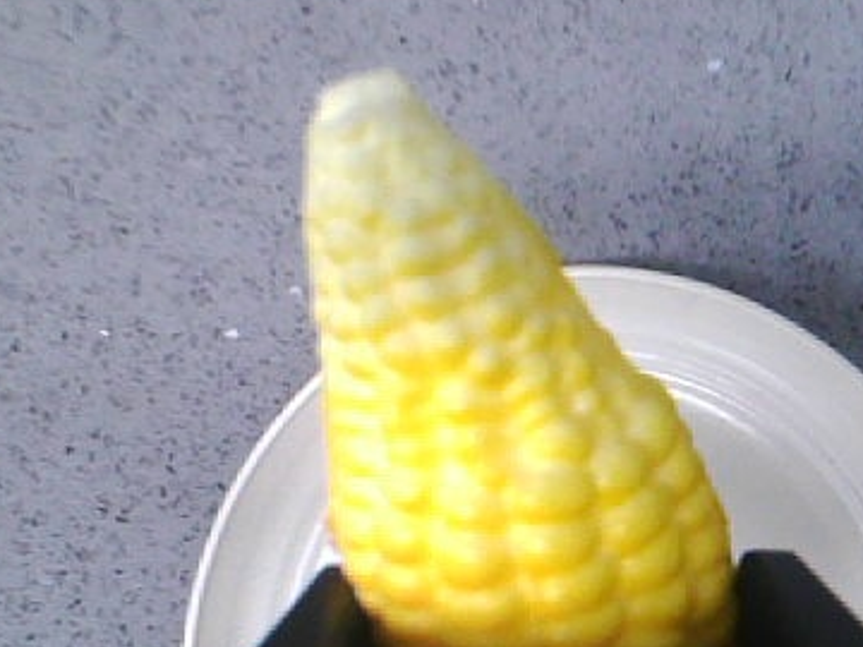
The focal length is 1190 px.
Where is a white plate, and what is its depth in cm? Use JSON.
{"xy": [825, 475], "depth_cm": 29.2}
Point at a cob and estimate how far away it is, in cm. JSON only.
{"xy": [526, 516], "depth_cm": 9.9}
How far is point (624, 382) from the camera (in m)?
0.106
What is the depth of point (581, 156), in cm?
33.6
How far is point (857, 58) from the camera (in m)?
0.328
